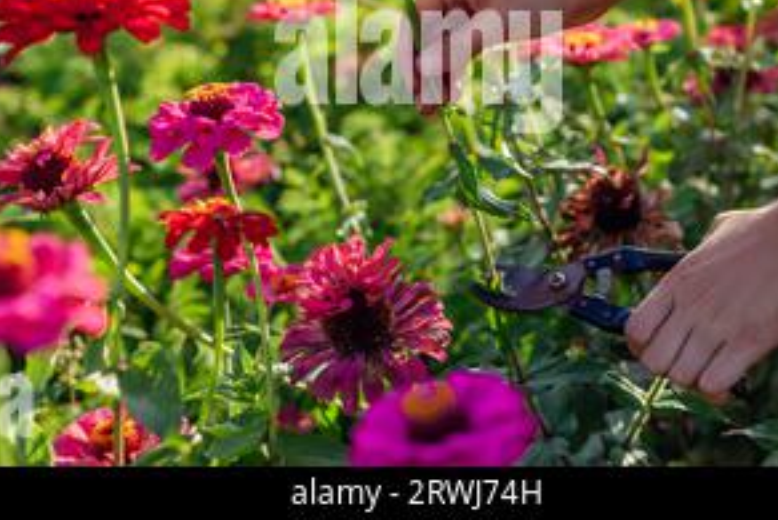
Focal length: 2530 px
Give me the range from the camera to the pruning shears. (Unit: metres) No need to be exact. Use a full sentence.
From the viewpoint of this photo, the pruning shears is 1.3 m away.
